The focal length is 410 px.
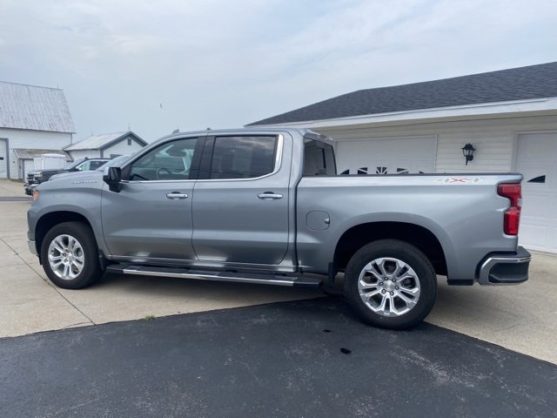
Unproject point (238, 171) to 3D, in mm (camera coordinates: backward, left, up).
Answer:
(-4523, 444, 415)

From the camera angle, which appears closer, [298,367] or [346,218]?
[298,367]

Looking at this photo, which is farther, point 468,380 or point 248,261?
point 248,261

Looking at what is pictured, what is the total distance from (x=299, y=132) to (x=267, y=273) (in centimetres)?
156

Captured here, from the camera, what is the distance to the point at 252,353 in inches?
138

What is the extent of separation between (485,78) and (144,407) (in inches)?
401

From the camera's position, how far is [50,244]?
5059mm

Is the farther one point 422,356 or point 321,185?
point 321,185

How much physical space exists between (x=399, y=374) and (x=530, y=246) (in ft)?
19.4

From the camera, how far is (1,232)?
9203 millimetres

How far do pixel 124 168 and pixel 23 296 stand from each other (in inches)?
74.9

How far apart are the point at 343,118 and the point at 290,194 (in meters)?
5.58

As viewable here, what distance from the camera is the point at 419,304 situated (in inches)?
153

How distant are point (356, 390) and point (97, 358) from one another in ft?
6.85

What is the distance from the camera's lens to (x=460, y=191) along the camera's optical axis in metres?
3.73

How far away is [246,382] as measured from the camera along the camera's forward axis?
120 inches

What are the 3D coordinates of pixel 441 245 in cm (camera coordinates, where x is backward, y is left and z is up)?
(-382, -151, -33)

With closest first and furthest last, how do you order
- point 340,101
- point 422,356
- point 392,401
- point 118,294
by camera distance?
1. point 392,401
2. point 422,356
3. point 118,294
4. point 340,101

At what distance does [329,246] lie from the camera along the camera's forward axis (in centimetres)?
414

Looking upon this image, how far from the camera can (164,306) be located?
461 cm

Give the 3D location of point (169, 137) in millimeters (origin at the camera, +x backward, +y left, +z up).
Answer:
(-4801, 1271, 835)

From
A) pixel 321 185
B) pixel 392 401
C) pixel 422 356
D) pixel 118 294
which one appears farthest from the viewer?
pixel 118 294

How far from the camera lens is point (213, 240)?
4.48 metres
